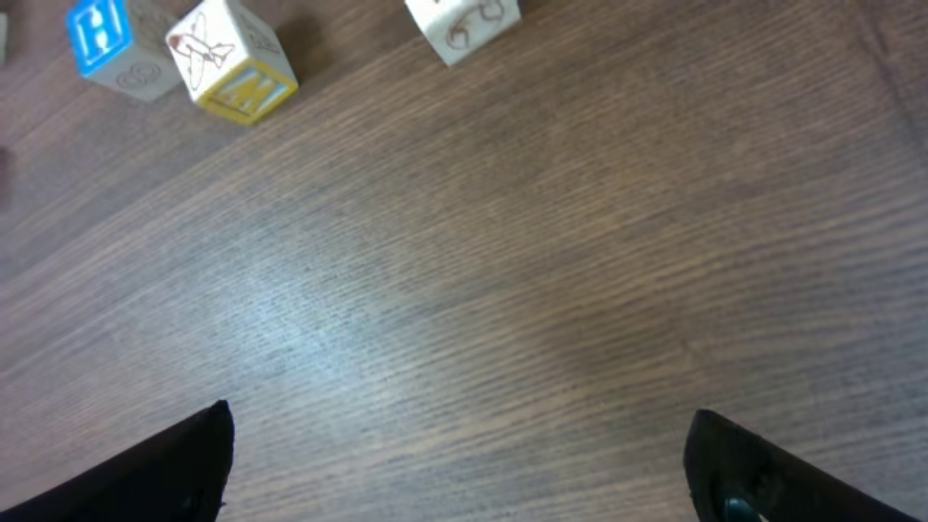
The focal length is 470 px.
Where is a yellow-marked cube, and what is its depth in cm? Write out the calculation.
Location: (239, 79)
Edge pixels: (186, 83), (275, 38)
Apparent size = sqrt((275 - 186)**2 + (83 - 38)**2) = 100 px
True size ~ 3.9 cm
Distance = focal length * true size / apparent size = 470 * 3.9 / 100 = 18.3 cm
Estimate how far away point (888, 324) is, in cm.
13.2
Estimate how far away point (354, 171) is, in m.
0.185
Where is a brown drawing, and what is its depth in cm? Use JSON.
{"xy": [189, 44], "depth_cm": 17.4}
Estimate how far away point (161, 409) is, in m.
0.211
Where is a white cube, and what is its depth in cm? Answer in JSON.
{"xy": [458, 22], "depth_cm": 15.3}
